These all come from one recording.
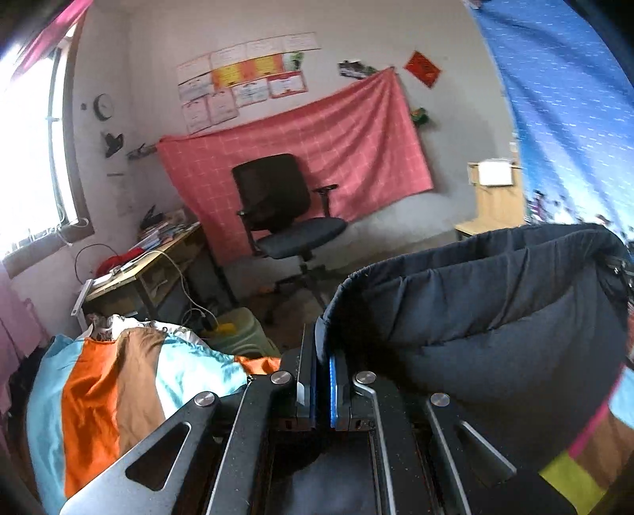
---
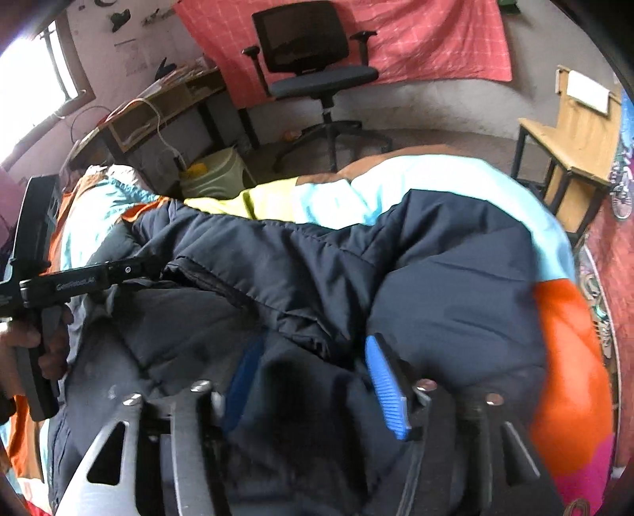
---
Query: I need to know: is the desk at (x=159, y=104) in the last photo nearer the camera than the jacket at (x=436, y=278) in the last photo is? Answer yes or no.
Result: no
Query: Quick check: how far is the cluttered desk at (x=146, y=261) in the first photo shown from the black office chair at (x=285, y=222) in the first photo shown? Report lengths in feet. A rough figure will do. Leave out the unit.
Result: 3
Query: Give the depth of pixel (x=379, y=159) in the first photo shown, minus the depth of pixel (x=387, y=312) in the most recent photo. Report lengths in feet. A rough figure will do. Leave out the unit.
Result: 5
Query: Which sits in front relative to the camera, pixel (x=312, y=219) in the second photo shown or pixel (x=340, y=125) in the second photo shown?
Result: pixel (x=312, y=219) in the second photo shown
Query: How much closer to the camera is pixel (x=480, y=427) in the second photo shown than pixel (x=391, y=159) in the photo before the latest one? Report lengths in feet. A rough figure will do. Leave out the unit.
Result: 6
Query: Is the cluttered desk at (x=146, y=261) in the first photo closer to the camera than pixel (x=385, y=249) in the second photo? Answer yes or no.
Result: no
